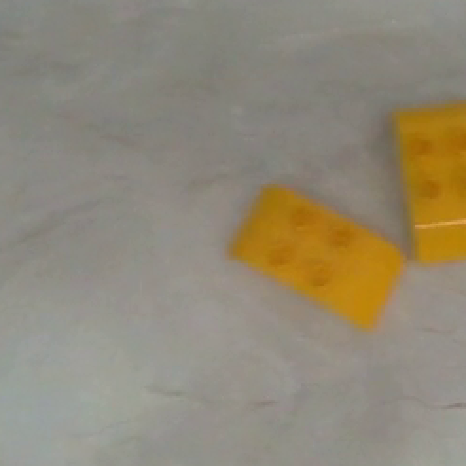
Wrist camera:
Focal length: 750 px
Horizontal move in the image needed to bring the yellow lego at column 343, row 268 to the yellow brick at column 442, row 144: right.
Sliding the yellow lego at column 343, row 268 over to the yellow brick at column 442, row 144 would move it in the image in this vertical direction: up.
